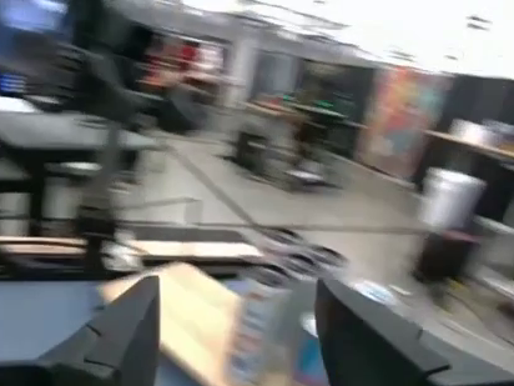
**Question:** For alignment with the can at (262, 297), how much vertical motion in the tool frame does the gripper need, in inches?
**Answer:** 7.1 down

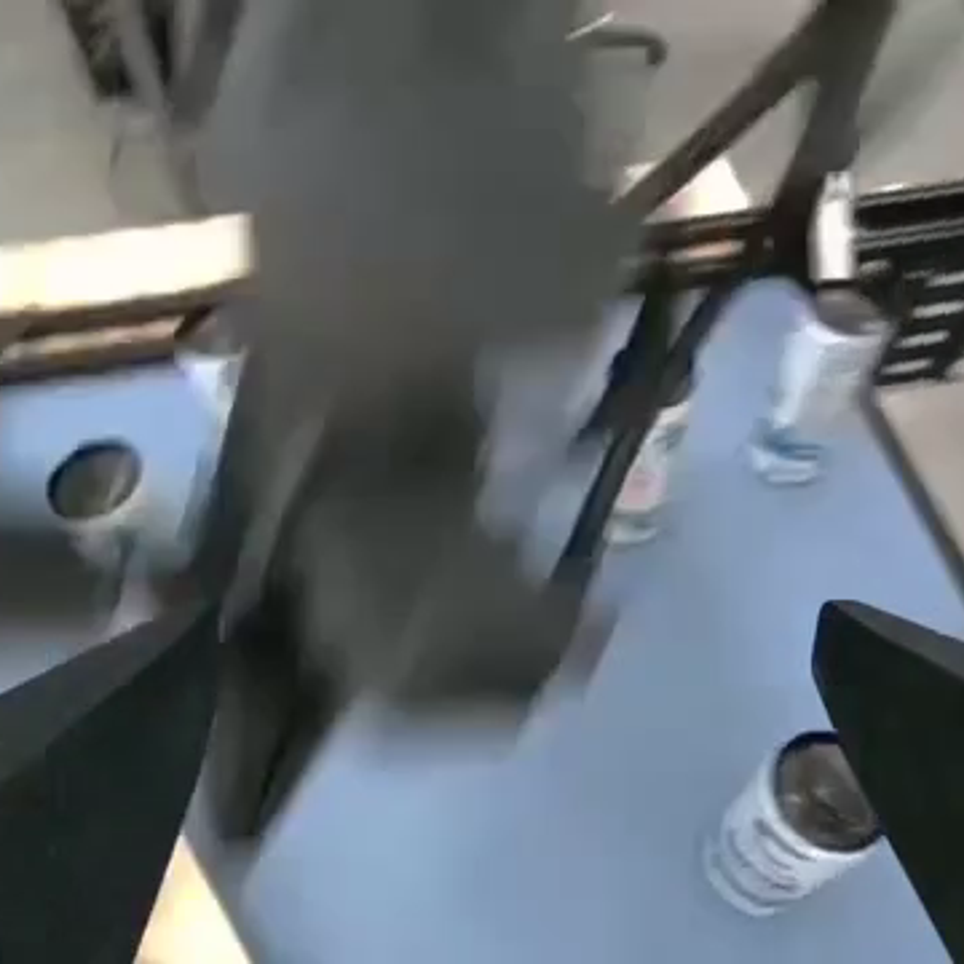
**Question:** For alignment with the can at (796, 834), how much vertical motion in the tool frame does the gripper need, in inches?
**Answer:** 8.8 down

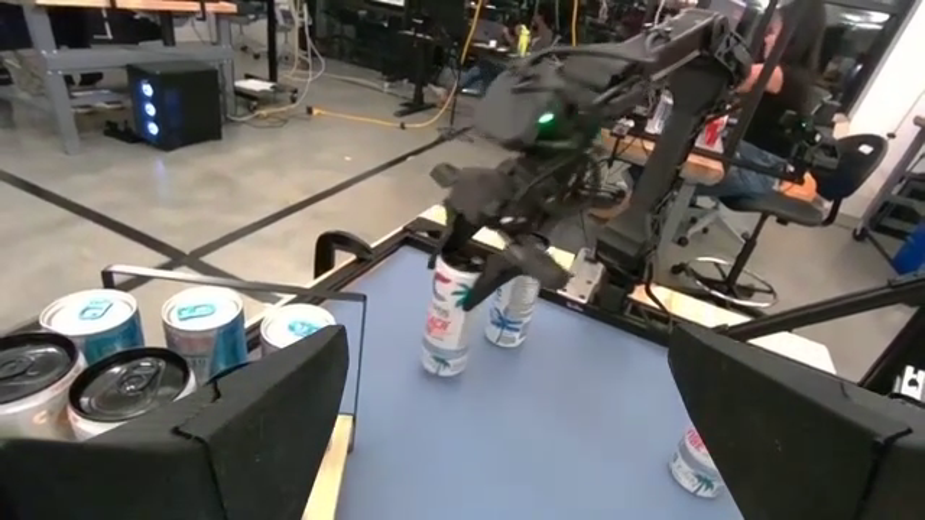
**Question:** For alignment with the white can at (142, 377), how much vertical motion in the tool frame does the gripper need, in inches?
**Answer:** 4.0 down

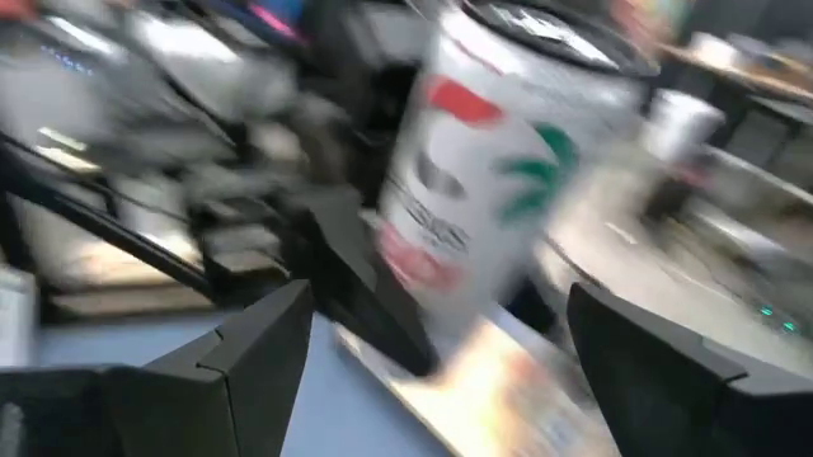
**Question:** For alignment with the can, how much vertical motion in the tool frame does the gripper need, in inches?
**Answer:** 2.1 up

